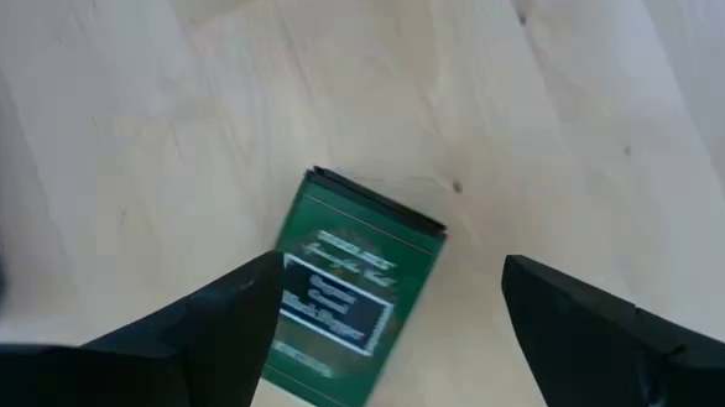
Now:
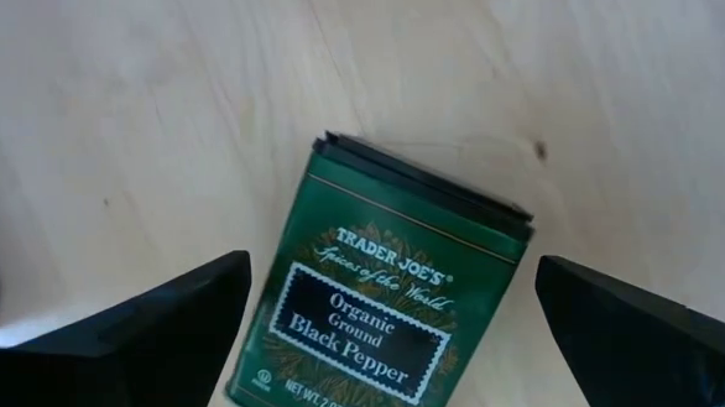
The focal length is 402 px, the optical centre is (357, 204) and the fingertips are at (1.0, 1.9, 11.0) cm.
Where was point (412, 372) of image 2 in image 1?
[367, 332]
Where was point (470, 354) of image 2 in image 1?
[405, 318]
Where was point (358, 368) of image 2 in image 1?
[329, 329]
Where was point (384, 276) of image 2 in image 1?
[350, 263]
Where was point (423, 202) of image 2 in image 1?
[379, 215]
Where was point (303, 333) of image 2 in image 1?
[291, 305]
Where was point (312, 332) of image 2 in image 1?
[298, 304]
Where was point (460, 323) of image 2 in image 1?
[399, 296]
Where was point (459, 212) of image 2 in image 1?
[401, 222]
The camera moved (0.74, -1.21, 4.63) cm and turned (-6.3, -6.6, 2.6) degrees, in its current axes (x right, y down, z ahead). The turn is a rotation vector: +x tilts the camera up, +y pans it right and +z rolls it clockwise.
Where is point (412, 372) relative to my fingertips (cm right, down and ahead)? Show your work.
Match in image 1: (367, 332)
Lens distortion: small
Corrected for the turn = (367, 332) rotated by (6.3, 6.6, -2.6) degrees = (417, 284)
Parallax in y = 284 - 372 = -88 px
Pixels from centre = 284 - 204 = 80 px
Depth = (focal length × move down - pixels from centre × move ahead) / parallax = (402 × (-1.21) - 80 × 4.63) / (-88) = (-486.42 - 370.4) / (-88) = -856.82 / (-88) = 9.7 cm
Right of the camera = (x - centre x) × depth / focal length = (412 - 357) × 9.7 / 402 = 1.3 cm
Down from the camera = (y - centre y) × depth / focal length = (372 - 204) × 9.7 / 402 = 4.1 cm
From the fingertips = (right, down, depth) - fingertips = (1.3, 4.1, 9.7) - (1.0, 1.9, 11.0) = (0.3, 2.2, -1.3) cm
Between the fingers? maybe
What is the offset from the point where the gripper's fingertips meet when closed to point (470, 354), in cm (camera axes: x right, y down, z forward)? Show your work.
Match in image 1: (405, 318)
Lens distortion: small
Corrected for the turn = (405, 318) rotated by (6.3, 6.6, -2.6) degrees = (455, 270)
Parallax in y = 270 - 354 = -84 px
Pixels from centre = 270 - 204 = 66 px
Depth = (focal length × move down - pixels from centre × move ahead) / parallax = (402 × (-1.21) - 66 × 4.63) / (-84) = (-486.42 - 305.58) / (-84) = -792 / (-84) = 9.4 cm
Right of the camera = (x - centre x) × depth / focal length = (470 - 357) × 9.4 / 402 = 2.6 cm
Down from the camera = (y - centre y) × depth / focal length = (354 - 204) × 9.4 / 402 = 3.5 cm
From the fingertips = (right, down, depth) - fingertips = (2.6, 3.5, 9.4) - (1.0, 1.9, 11.0) = (1.6, 1.6, -1.6) cm
Between the fingers? maybe
